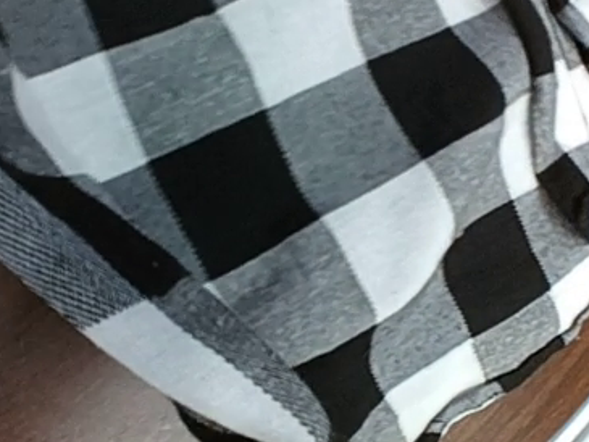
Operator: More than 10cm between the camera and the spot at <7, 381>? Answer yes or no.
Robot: yes
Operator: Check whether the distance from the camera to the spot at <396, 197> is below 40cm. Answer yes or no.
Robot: yes
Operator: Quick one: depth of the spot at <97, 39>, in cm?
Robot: roughly 14.8cm
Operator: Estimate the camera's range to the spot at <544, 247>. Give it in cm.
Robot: roughly 19.6cm
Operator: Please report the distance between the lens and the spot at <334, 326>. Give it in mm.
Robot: roughly 166mm
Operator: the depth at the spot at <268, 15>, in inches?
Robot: roughly 6.4in
